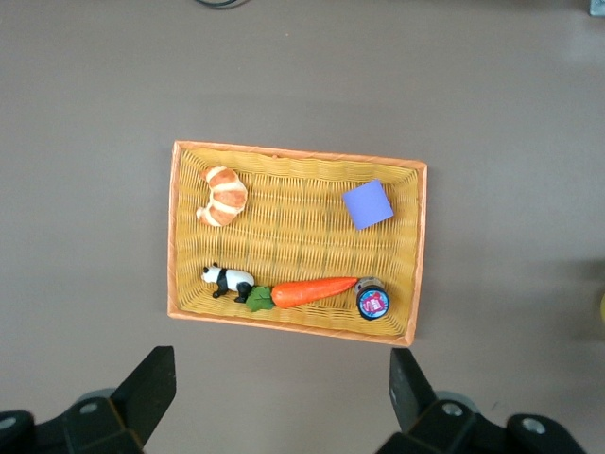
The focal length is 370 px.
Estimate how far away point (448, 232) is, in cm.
60.7
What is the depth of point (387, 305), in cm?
53.3
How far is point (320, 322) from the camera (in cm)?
59.3
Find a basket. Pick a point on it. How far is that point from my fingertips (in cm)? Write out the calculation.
Where the fingertips would meet: pixel (282, 369), depth ≈ 16.4 cm
Basket: pixel (295, 234), depth ≈ 62.3 cm
Ahead = object depth - fingertip depth = 62.3 - 16.4 = 45.9 cm
Right of the fingertips ≈ -0.7 cm
Down from the fingertips ≈ -5.7 cm
Distance = √(ahead² + right² + down²) = √(45.9² + (-0.7)² + (-5.7)²) = 46.3 cm
